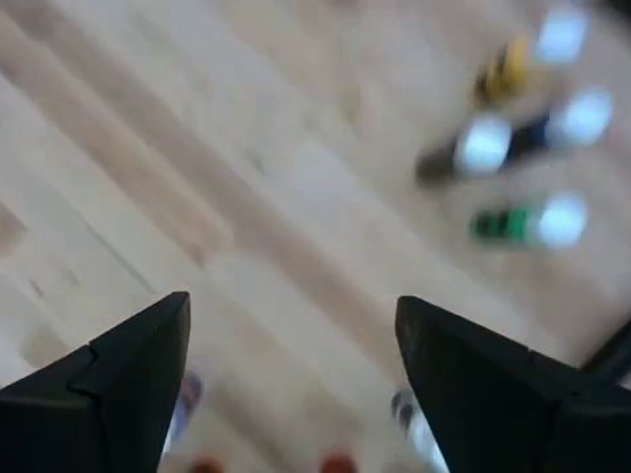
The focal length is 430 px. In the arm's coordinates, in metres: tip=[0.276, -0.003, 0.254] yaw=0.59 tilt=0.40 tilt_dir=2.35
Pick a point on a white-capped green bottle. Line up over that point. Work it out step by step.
White-capped green bottle: at (546, 224)
Spot straight below the gripper: (291, 270)
Offset right in the picture ≈ 0.165 m
Offset up in the picture ≈ 0.035 m
Picture right, in the arm's axes = (cos(yaw), sin(yaw)) = (cos(0.59), sin(0.59)) = (0.831, 0.556)
Picture up, in the arm's axes = (-sin(yaw), cos(yaw)) = (-0.556, 0.831)
Move = offset right × picture right + offset up × picture up = 0.165 × (0.831, 0.556) + 0.035 × (-0.556, 0.831) = (0.118, 0.121) m
New position = tip + move = (0.276, -0.003) + (0.118, 0.121) = (0.394, 0.118) m
Length of the move = √(0.118² + 0.121²) = 0.169 m
Lined up to begin with (within 0.02 m)? 0.169 ≥ 0.02, so no
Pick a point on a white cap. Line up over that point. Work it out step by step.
White cap: at (484, 142)
Spot straight below the gripper: (291, 270)
Offset right in the picture ≈ 0.124 m
Offset up in the picture ≈ 0.088 m
Picture right, in the arm's axes = (cos(yaw), sin(yaw)) = (cos(0.59), sin(0.59)) = (0.831, 0.556)
Picture up, in the arm's axes = (-sin(yaw), cos(yaw)) = (-0.556, 0.831)
Move = offset right × picture right + offset up × picture up = 0.124 × (0.831, 0.556) + 0.088 × (-0.556, 0.831) = (0.054, 0.142) m
New position = tip + move = (0.276, -0.003) + (0.054, 0.142) = (0.330, 0.139) m
Length of the move = √(0.054² + 0.142²) = 0.152 m
Lined up to begin with (within 0.02 m)? 0.152 ≥ 0.02, so no
